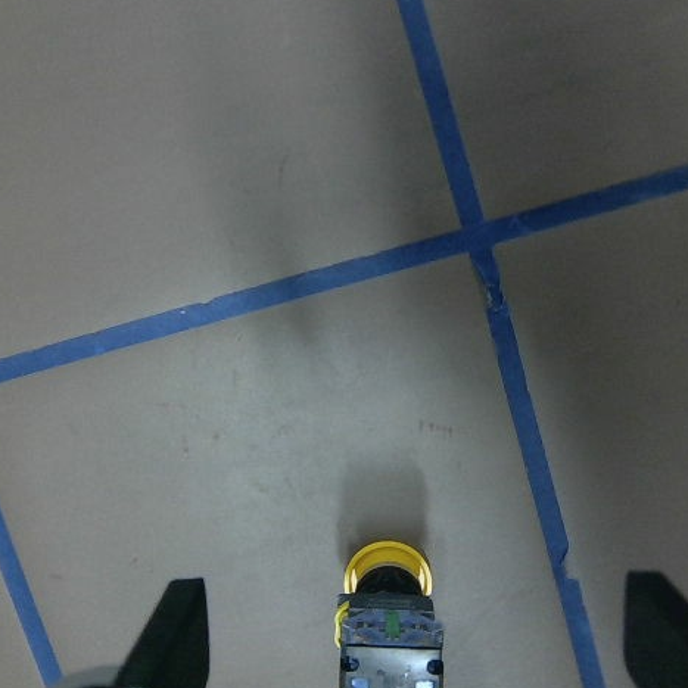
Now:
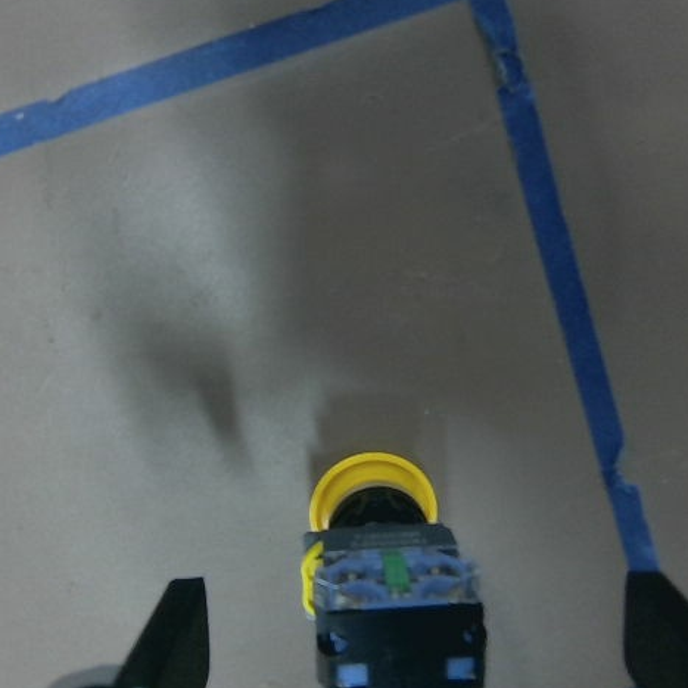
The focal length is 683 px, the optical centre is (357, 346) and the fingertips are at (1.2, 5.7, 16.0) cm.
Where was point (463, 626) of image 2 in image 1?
[429, 661]
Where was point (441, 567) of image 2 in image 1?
[421, 624]
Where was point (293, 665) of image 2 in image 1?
[324, 683]
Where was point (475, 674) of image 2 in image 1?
out of view
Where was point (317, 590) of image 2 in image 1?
[342, 631]
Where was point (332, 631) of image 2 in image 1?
[349, 657]
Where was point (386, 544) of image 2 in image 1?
[389, 606]
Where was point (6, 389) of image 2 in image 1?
[154, 479]
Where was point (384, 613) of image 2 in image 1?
[381, 649]
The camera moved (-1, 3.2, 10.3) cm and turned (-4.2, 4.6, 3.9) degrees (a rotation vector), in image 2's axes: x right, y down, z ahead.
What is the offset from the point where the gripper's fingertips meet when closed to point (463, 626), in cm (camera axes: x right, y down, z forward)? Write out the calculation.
In image 1: (429, 661)
Lens distortion: small
Without the rotation = (429, 661) rotated by (4.2, -4.6, -3.9) degrees = (391, 597)
Parallax in x = 391 − 463 = -72 px
Pixels from centre = 391 − 357 = 34 px
Depth = (focal length × move right − pixels from centre × move ahead) / parallax = (683 × (-1) − 34 × 10.3) / (-72) = (-683 − 350.2) / (-72) = -1033.2 / (-72) = 14.4 cm
Right of the camera = (x − centre x) × depth / focal length = (463 − 357) × 14.4 / 683 = 2.2 cm
Down from the camera = (y − centre y) × depth / focal length = (626 − 346) × 14.4 / 683 = 5.9 cm
From the fingertips = (right, down, depth) − fingertips = (2.2, 5.9, 14.4) − (1.2, 5.7, 16.0) = (1.0, 0.2, -1.6) cm
Between the fingers? yes
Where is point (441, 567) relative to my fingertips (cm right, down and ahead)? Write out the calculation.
In image 1: (421, 624)
Lens distortion: small
Without the rotation = (421, 624) rotated by (4.2, -4.6, -3.9) degrees = (382, 563)
Parallax in x = 382 − 441 = -59 px
Pixels from centre = 382 − 357 = 25 px
Depth = (focal length × move right − pixels from centre × move ahead) / parallax = (683 × (-1) − 25 × 10.3) / (-59) = (-683 − 257.5) / (-59) = -940.5 / (-59) = 15.9 cm
Right of the camera = (x − centre x) × depth / focal length = (441 − 357) × 15.9 / 683 = 2.0 cm
Down from the camera = (y − centre y) × depth / focal length = (567 − 346) × 15.9 / 683 = 5.1 cm
From the fingertips = (right, down, depth) − fingertips = (2.0, 5.1, 15.9) − (1.2, 5.7, 16.0) = (0.8, -0.6, -0.1) cm
Between the fingers? yes
